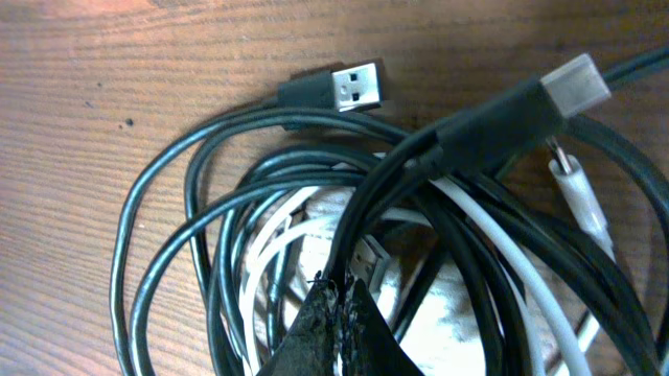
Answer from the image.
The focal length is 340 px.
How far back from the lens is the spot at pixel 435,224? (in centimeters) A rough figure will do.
About 9 centimeters.
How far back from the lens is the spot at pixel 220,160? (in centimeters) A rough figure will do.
About 12 centimeters.
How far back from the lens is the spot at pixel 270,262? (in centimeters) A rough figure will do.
About 12 centimeters.
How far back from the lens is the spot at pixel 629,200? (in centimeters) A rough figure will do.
About 8 centimeters.
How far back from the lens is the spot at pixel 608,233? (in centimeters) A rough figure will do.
About 9 centimeters.
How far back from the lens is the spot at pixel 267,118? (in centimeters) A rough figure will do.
About 11 centimeters.
